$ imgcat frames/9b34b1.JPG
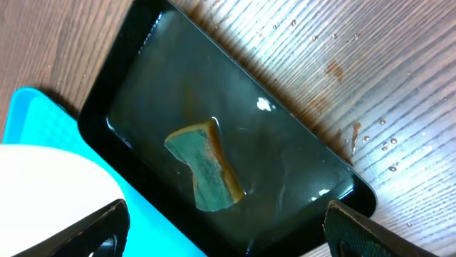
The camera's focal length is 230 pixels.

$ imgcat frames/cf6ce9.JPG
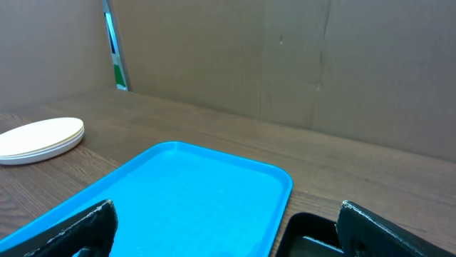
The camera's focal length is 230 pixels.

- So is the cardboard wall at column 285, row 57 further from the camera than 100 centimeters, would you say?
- nope
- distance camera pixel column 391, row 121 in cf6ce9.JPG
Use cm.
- It's roughly 51.9 centimeters from the lens.
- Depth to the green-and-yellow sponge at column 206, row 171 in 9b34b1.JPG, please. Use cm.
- Estimated at 24.2 centimeters.
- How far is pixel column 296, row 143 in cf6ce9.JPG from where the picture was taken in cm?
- Around 55.8 centimeters.
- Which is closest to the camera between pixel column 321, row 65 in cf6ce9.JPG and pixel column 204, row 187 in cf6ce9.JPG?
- Pixel column 204, row 187 in cf6ce9.JPG is the nearer one.
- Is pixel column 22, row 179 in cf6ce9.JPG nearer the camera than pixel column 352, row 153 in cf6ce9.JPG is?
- yep
